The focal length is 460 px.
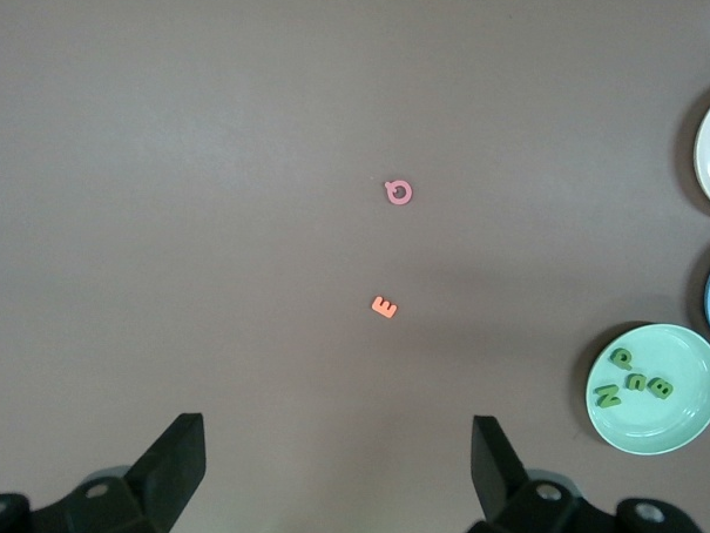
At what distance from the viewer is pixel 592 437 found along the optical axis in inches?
26.65

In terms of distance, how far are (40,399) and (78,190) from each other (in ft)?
1.024

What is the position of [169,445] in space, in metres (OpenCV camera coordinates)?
(-0.052, 0.050, 0.127)

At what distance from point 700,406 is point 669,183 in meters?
0.332

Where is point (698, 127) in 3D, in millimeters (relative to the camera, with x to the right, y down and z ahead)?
(473, -192, 610)

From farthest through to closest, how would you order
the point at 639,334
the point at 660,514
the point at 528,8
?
1. the point at 639,334
2. the point at 528,8
3. the point at 660,514

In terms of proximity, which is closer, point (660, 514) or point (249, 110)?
point (660, 514)

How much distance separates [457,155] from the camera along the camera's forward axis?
616mm

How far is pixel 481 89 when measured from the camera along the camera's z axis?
60.3cm

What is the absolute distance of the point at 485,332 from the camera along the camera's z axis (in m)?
0.653

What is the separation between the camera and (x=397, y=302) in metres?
0.646

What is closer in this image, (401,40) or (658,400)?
(401,40)

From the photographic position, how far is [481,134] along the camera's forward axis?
612 millimetres

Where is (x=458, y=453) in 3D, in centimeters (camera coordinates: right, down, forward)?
(15.6, 28.3, 68.1)

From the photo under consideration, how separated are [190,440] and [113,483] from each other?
3.2cm

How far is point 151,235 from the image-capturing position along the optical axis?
633 mm

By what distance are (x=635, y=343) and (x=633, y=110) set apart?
0.328 m

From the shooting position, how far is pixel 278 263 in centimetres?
63.9

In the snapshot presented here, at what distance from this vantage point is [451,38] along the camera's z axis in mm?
594

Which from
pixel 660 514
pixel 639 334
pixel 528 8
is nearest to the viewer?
pixel 660 514

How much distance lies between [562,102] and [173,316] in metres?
0.615

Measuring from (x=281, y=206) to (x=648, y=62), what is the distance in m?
0.532

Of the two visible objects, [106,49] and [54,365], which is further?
[54,365]
